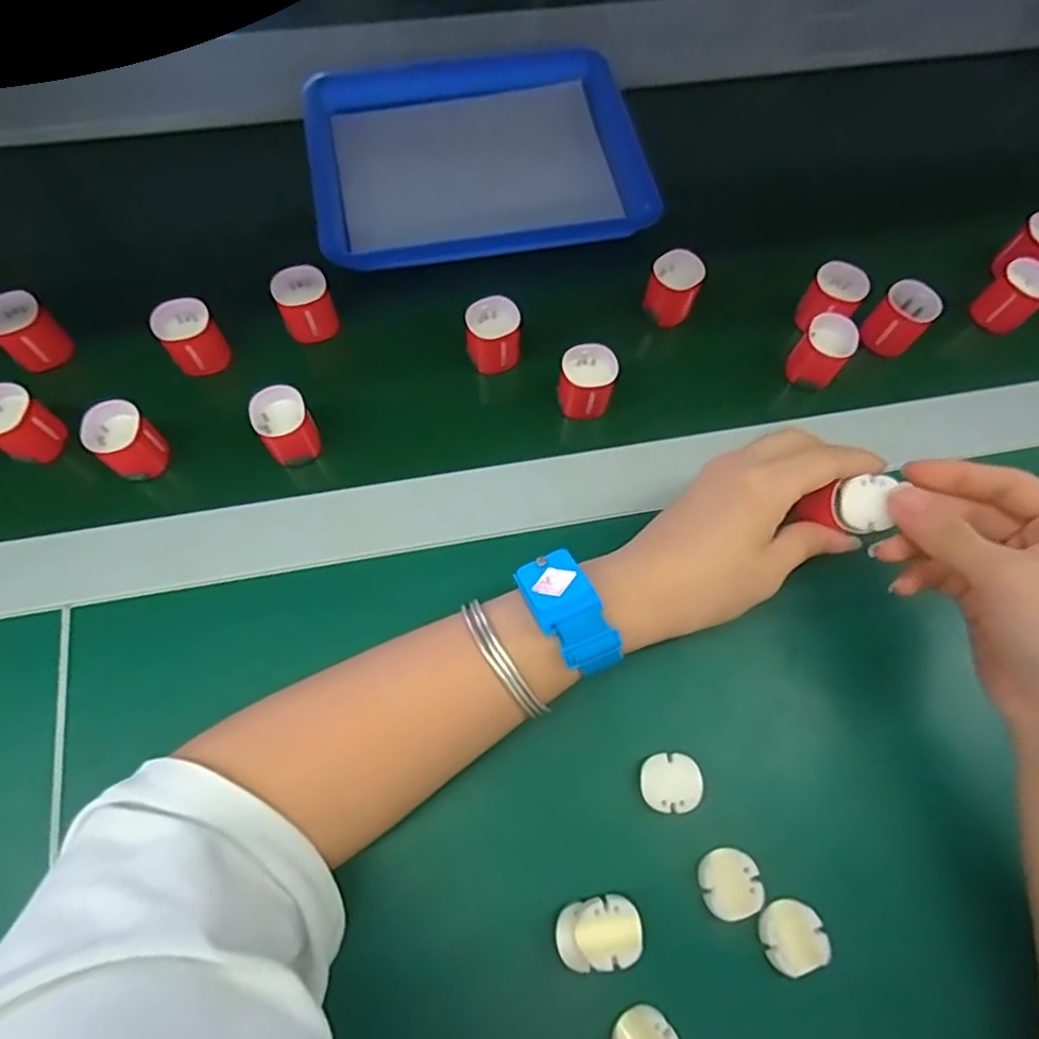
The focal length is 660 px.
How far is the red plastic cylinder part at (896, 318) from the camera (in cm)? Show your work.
Edge pixels: (929, 285), (869, 351)
True size: about 5.4 cm
Size in pixels = sqrt((929 - 869)^2 + (351 - 285)^2) = 89 px
Distance = focal length * true size / size in pixels = 660 * 5.4 / 89 = 40.0 cm
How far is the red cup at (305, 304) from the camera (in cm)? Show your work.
Edge pixels: (292, 266), (317, 343)
True size: about 4.9 cm
Size in pixels = sqrt((317 - 292)^2 + (343 - 266)^2) = 81 px
Distance = focal length * true size / size in pixels = 660 * 4.9 / 81 = 39.9 cm
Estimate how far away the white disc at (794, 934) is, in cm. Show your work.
Edge pixels: (778, 899), (808, 975)
True size: about 3.5 cm
Size in pixels = sqrt((808 - 778)^2 + (975 - 899)^2) = 82 px
Distance = focal length * true size / size in pixels = 660 * 3.5 / 82 = 28.2 cm
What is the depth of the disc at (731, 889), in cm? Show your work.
Edge pixels: (731, 847), (731, 922)
True size: about 3.3 cm
Size in pixels = 922 - 847 = 75 px
Distance = focal length * true size / size in pixels = 660 * 3.3 / 75 = 29.0 cm
